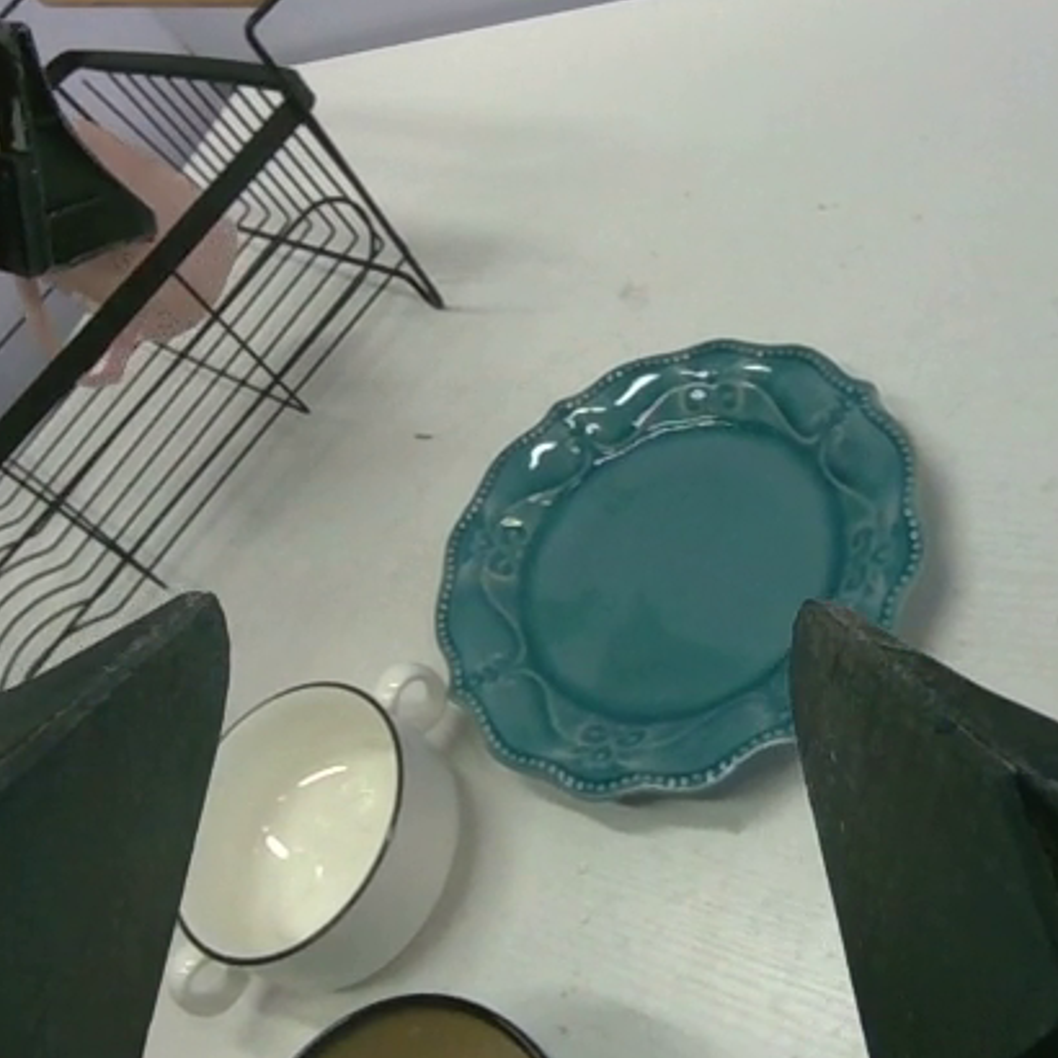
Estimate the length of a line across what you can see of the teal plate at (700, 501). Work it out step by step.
Real size: about 20.0 cm
Edges: (501, 759), (842, 375)
Apparent size = sqrt((842 - 501)^2 + (759 - 375)^2) = 514 px
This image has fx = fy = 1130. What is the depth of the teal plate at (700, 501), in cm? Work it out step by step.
Distance = focal length * real size / apparent size = 1130 * 20.0 / 514 = 44.0 cm
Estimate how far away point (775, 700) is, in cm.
38.4
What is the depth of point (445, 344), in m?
0.616
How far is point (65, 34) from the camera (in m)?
0.871
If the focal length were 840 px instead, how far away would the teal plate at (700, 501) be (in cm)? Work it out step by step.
Distance = focal length * real size / apparent size = 840 * 20.0 / 514 = 32.7 cm
